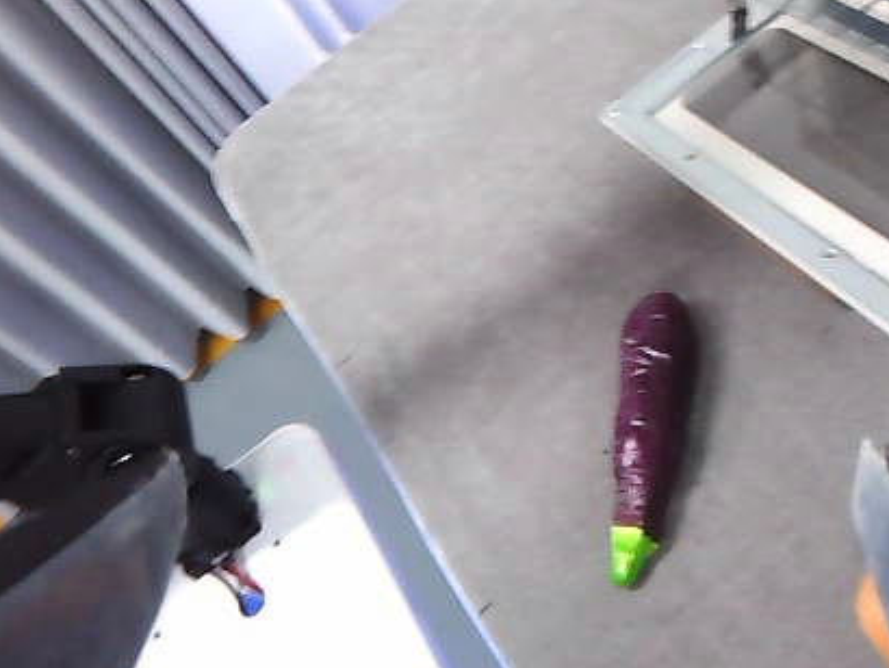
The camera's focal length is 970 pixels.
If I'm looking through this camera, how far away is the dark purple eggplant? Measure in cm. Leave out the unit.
52.7
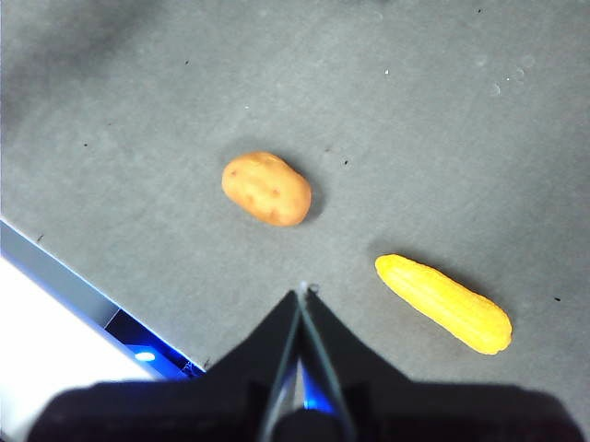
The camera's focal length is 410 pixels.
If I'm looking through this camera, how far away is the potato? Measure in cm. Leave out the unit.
38.3
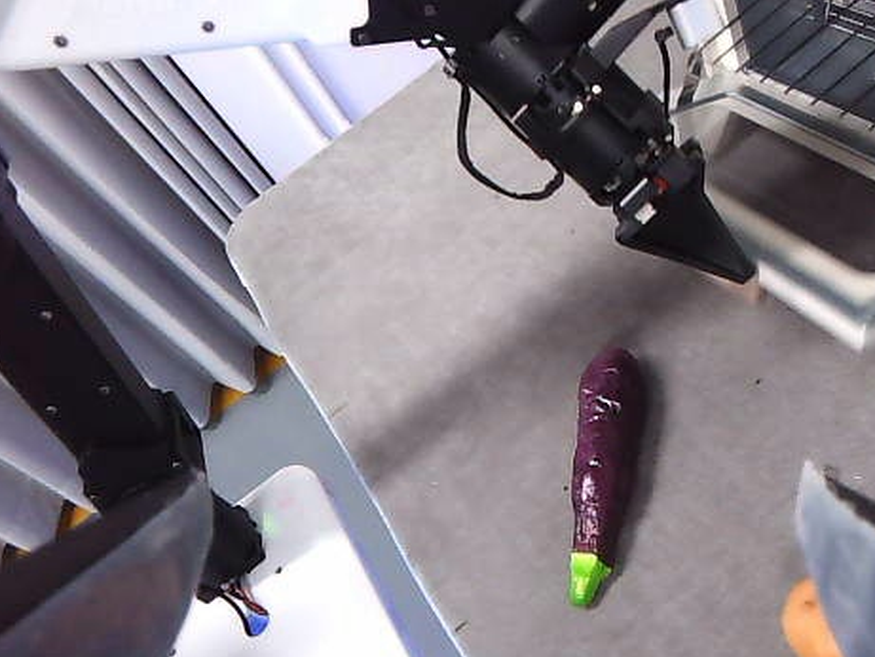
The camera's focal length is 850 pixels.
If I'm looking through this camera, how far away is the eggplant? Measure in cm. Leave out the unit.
52.7
